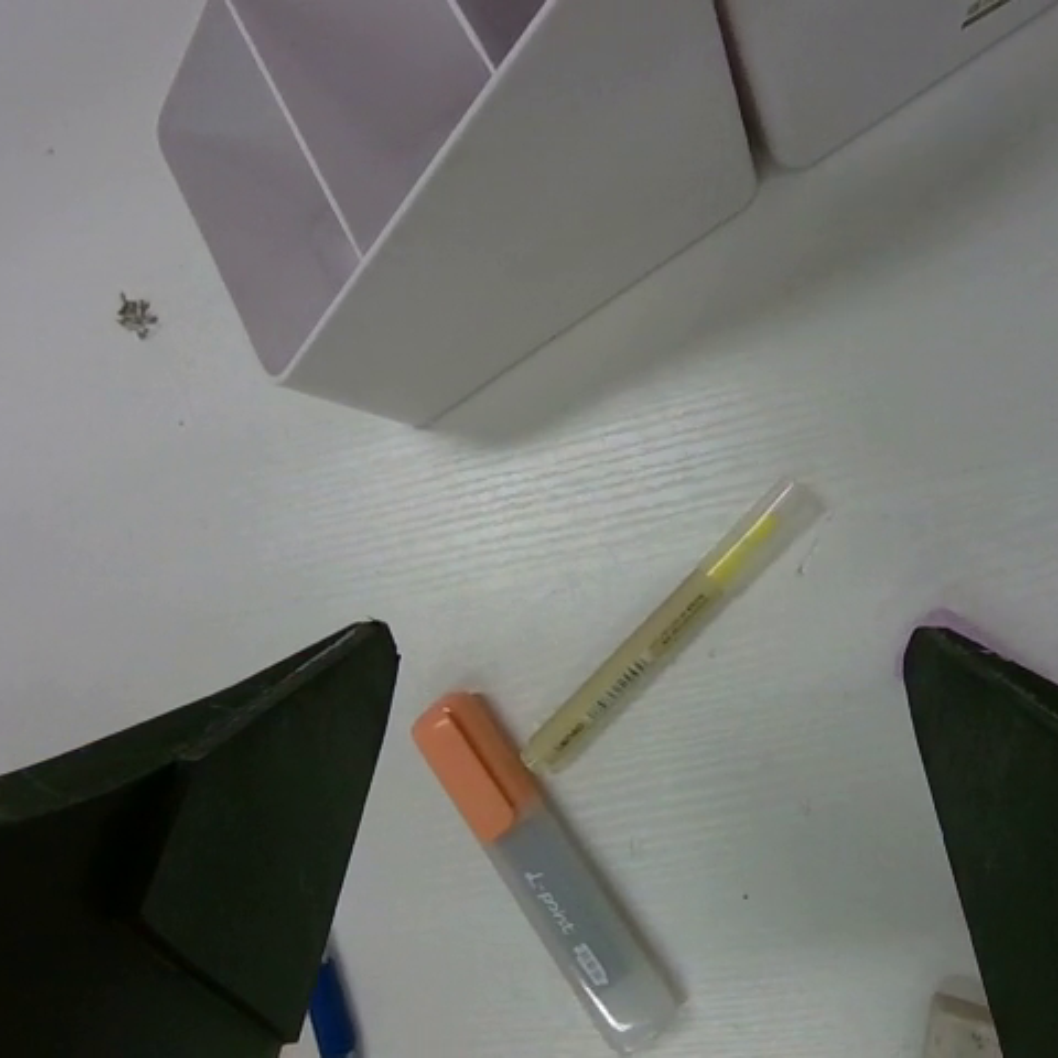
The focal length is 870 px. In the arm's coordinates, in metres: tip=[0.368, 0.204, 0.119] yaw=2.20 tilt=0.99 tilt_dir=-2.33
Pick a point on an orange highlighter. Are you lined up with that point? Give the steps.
Orange highlighter: at (543, 869)
Going straight down, the gripper lands at: (759, 634)
Gap right in the image ≈ -0.064 m
Gap up in the image ≈ -0.068 m
Image right, in the arm's axes = (cos(yaw), sin(yaw)) = (cos(2.20), sin(2.20)) = (-0.589, 0.808)
Image up, in the arm's axes = (-sin(yaw), cos(yaw)) = (-0.808, -0.589)
Move = gap right · image right + gap up · image up = -0.064 · (-0.589, 0.808) + (-0.068) · (-0.808, -0.589) = (0.093, -0.012) m
Goal = tip + move = (0.368, 0.204) + (0.093, -0.012) = (0.461, 0.192) m
Distance to move = √(0.093² + (-0.012)²) = 0.094 m
Lined up (within 0.02 m)? 0.094 ≥ 0.02, so no
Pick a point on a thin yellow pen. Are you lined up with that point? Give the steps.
Thin yellow pen: at (666, 629)
Going straight down, the gripper lands at: (759, 634)
Gap right in the image ≈ -0.027 m
Gap up in the image ≈ 0.002 m
Image right, in the arm's axes = (cos(yaw), sin(yaw)) = (cos(2.20), sin(2.20)) = (-0.589, 0.808)
Image up, in the arm's axes = (-sin(yaw), cos(yaw)) = (-0.808, -0.589)
Move = gap right · image right + gap up · image up = -0.027 · (-0.589, 0.808) + 0.002 · (-0.808, -0.589) = (0.014, -0.023) m
Goal = tip + move = (0.368, 0.204) + (0.014, -0.023) = (0.382, 0.181) m
Distance to move = √(0.014² + (-0.023)²) = 0.027 m
Lined up (within 0.02 m)? 0.027 ≥ 0.02, so no
